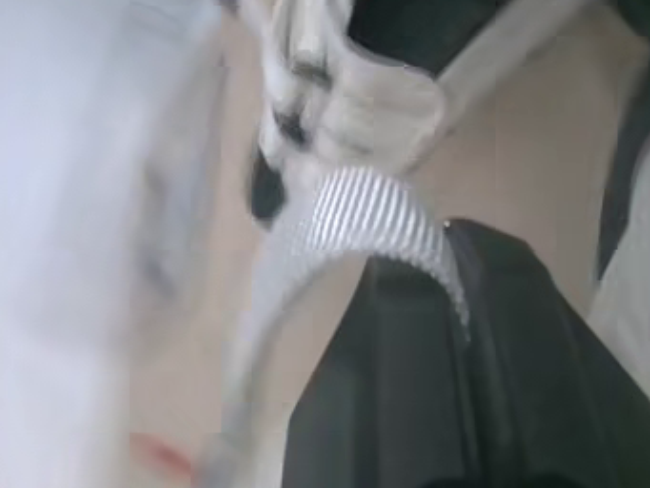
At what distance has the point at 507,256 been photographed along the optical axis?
7.7 cm

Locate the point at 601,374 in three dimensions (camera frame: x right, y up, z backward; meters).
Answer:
(0.024, -0.012, -0.065)

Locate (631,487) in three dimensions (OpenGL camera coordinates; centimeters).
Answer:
(2.4, -1.9, -5.8)

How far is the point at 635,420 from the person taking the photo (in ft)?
0.20

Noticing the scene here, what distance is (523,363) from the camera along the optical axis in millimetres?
65

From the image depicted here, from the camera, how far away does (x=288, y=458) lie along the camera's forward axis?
6.3cm

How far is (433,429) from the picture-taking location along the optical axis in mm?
62

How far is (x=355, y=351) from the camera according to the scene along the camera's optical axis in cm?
6.6

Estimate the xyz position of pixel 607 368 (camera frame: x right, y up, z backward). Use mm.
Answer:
(25, -11, -66)

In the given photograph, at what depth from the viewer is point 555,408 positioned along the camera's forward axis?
0.06 metres

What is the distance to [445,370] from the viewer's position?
0.07 meters

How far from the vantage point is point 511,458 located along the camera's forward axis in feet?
0.20
